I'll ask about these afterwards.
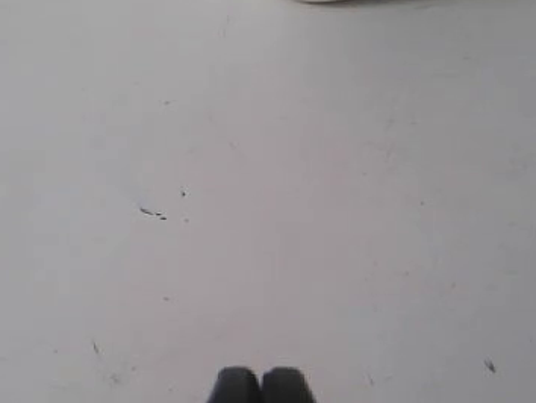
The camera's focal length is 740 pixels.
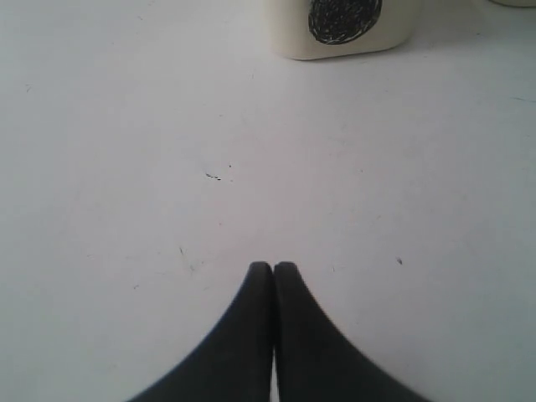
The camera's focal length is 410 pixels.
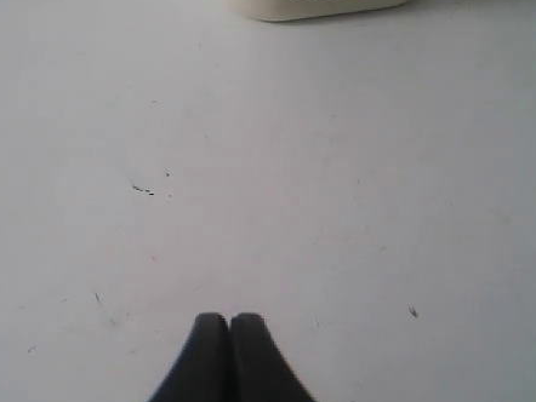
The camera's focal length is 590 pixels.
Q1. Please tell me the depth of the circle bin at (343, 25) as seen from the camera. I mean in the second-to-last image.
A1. approximately 336 millimeters

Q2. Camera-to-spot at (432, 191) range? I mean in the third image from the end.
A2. approximately 316 millimeters

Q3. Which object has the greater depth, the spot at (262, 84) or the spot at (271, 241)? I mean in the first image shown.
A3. the spot at (262, 84)

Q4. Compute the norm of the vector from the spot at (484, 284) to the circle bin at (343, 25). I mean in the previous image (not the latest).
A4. approximately 218 millimeters

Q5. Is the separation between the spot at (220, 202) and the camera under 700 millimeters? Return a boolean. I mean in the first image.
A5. true

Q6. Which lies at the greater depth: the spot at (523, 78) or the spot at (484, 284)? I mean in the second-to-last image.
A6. the spot at (523, 78)

